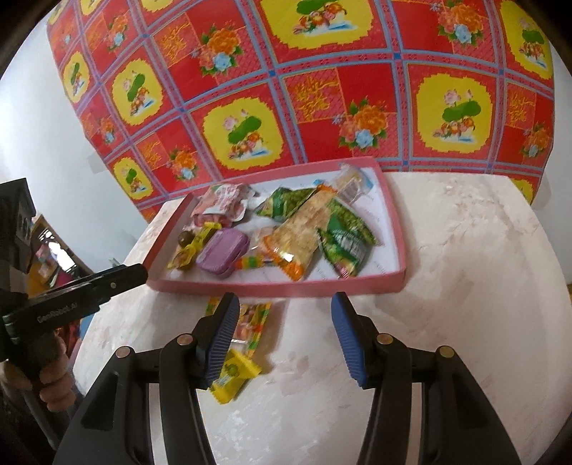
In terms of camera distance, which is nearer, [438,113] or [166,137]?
[438,113]

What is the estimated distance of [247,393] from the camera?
0.135 metres

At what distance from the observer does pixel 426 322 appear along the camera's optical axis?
0.433 feet

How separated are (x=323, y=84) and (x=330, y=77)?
0.012 m

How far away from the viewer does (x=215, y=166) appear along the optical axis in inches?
13.01

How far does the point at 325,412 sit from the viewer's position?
0.112 m

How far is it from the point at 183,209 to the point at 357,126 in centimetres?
27.3

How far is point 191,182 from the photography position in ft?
1.208

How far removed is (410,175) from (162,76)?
1.238ft

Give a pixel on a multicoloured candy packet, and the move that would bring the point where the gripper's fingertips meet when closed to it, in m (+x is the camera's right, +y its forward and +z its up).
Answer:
(250, 318), offset (-0.030, 0.036, -0.026)

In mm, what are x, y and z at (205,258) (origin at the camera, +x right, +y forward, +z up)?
(-87, 223, -20)

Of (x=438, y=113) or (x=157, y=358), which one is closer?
(x=157, y=358)

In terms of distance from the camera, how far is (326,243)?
0.177m

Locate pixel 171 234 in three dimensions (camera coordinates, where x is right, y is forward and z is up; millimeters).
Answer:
(-164, 282, 8)

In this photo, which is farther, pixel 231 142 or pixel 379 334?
pixel 231 142

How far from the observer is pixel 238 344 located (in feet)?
0.528

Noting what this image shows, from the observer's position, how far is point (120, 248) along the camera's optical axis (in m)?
0.702

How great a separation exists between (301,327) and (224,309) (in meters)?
0.082

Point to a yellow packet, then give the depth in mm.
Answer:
(232, 375), 134 mm
